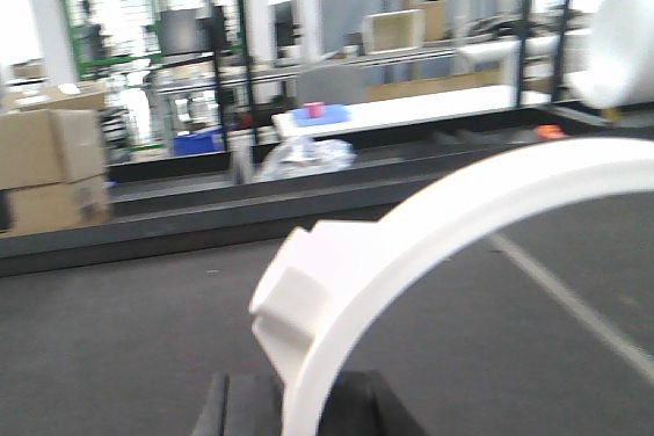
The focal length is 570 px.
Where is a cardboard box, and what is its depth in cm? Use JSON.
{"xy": [9, 151], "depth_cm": 99.3}
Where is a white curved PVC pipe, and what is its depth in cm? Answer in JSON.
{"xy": [334, 275], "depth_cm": 9.9}
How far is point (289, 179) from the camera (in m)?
1.318
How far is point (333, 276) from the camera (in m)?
0.099
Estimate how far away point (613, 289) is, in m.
0.796
